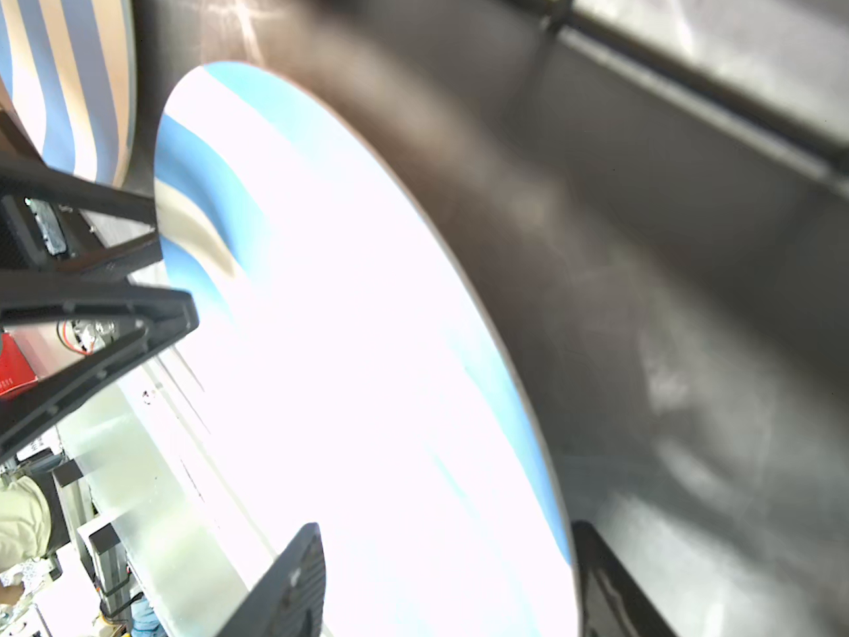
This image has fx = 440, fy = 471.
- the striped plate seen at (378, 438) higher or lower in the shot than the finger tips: higher
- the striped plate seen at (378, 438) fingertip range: 4.8 centimetres
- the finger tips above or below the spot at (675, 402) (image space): below
